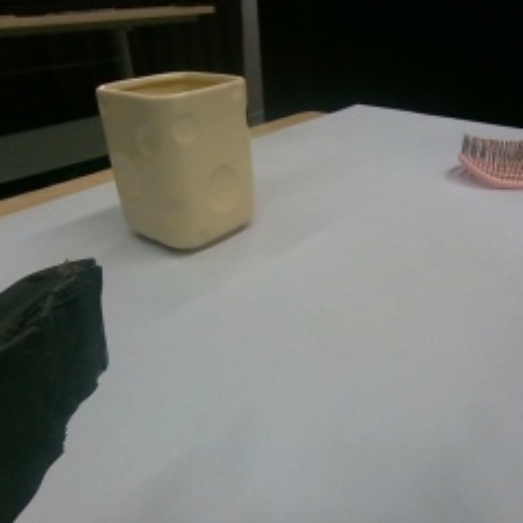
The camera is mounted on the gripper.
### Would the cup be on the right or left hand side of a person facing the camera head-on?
right

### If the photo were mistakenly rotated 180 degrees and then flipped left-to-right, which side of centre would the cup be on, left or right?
left

